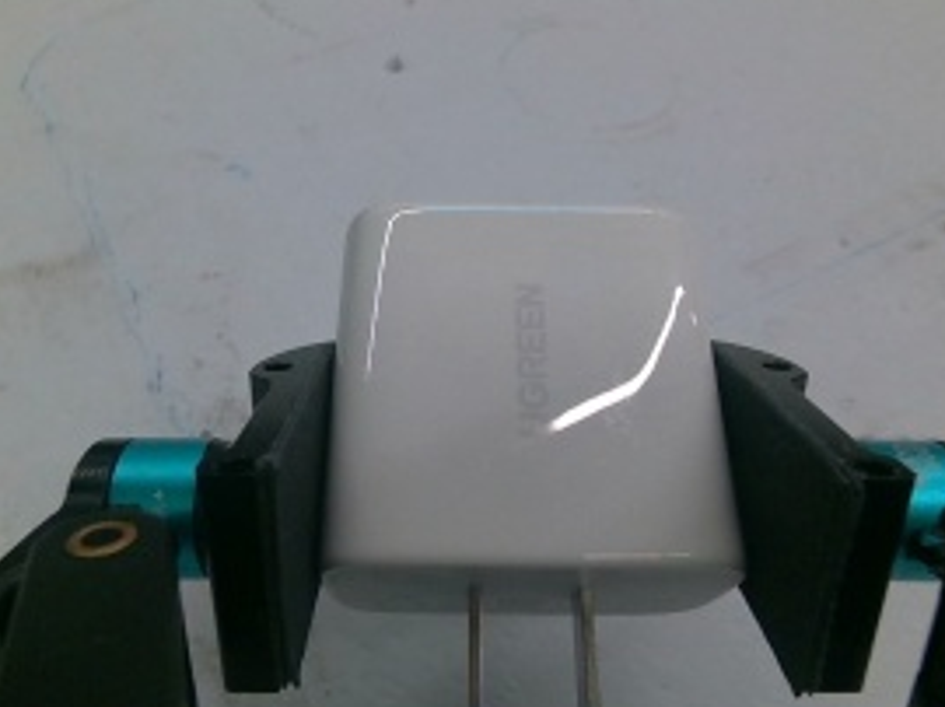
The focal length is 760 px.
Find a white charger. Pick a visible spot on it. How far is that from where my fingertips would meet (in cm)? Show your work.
Where the fingertips would meet: at (521, 438), depth ≈ 11.2 cm
White charger: at (530, 495), depth ≈ 9.1 cm
Ahead = object depth − fingertip depth = 9.1 − 11.2 = -2.1 cm
Right of the fingertips ≈ -0.1 cm
Down from the fingertips ≈ 0.6 cm
Total distance = √(ahead² + right² + down²) = √((-2.1)² + (-0.1)² + 0.6²) = 2.2 cm
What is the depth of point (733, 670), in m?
0.12
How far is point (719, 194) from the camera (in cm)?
18.7
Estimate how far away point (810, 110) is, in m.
0.21
